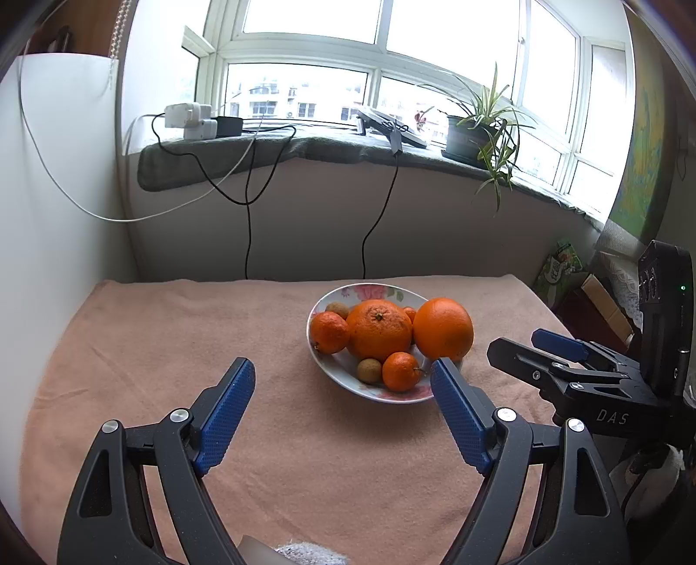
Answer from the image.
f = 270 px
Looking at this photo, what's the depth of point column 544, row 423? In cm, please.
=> 22 cm from the camera.
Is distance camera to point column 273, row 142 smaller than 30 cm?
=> no
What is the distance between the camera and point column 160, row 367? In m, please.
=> About 0.24 m.
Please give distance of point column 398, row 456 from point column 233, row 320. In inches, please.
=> 10 in
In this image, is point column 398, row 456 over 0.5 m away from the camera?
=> no
